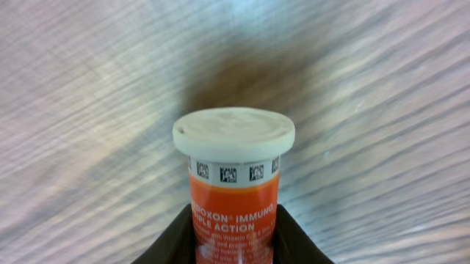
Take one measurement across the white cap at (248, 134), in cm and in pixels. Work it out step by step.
Actual size ≈ 3.7 cm
Edge pixels: (173, 134), (294, 134)
Apparent size = 294 - 173 = 121 px
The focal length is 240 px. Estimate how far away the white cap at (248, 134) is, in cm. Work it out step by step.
Depth = focal length · actual size / apparent size = 240 · 3.7 / 121 = 7.3 cm
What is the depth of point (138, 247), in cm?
15.3
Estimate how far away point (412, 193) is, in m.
0.13
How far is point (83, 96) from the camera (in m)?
0.12
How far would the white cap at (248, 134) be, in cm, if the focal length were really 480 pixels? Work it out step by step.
Depth = focal length · actual size / apparent size = 480 · 3.7 / 121 = 14.7 cm
